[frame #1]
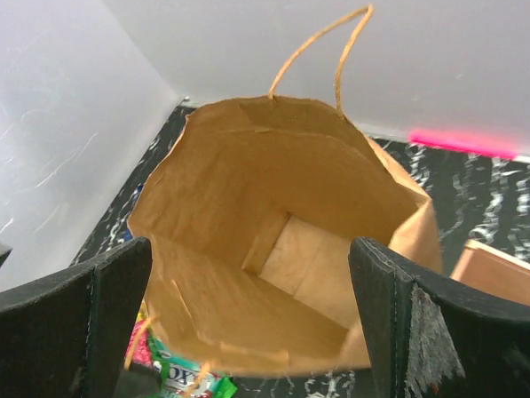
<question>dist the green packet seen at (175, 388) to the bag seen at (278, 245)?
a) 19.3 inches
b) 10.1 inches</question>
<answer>b</answer>
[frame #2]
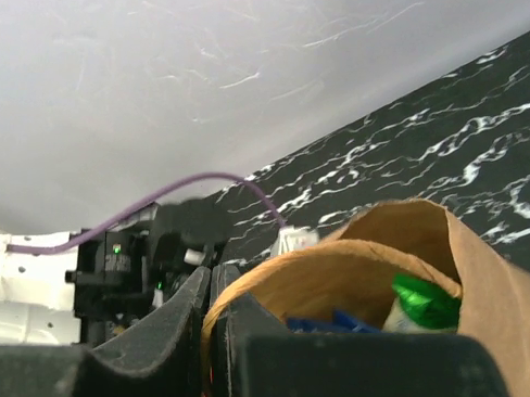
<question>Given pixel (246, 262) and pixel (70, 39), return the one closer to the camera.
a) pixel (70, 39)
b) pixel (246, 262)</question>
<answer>a</answer>
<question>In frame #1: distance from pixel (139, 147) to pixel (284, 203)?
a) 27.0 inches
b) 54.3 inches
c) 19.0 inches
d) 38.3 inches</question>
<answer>c</answer>
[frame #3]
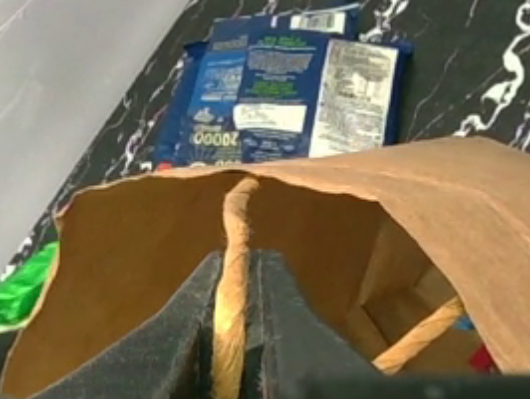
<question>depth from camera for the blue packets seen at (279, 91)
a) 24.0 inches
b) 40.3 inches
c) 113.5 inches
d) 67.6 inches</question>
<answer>a</answer>
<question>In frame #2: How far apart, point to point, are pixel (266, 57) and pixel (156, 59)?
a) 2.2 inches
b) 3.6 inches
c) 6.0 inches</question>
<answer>c</answer>
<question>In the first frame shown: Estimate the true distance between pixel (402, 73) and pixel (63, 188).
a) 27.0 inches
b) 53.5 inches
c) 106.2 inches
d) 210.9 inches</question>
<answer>a</answer>
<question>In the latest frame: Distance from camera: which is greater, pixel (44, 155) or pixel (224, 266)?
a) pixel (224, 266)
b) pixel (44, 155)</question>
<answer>b</answer>
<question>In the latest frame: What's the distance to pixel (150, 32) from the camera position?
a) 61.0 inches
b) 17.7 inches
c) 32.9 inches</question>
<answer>c</answer>
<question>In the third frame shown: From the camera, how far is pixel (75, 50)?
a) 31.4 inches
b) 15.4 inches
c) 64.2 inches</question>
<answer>a</answer>
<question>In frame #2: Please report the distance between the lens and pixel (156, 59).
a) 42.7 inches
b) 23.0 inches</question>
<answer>b</answer>
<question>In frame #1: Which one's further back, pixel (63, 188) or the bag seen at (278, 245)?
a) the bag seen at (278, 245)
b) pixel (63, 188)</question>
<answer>b</answer>
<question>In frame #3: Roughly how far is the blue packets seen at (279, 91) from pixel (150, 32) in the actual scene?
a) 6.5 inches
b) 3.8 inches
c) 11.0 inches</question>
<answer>c</answer>
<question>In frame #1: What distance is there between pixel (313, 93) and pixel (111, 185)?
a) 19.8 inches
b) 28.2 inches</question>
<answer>a</answer>
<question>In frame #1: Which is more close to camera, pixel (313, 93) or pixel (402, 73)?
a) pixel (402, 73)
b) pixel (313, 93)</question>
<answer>a</answer>
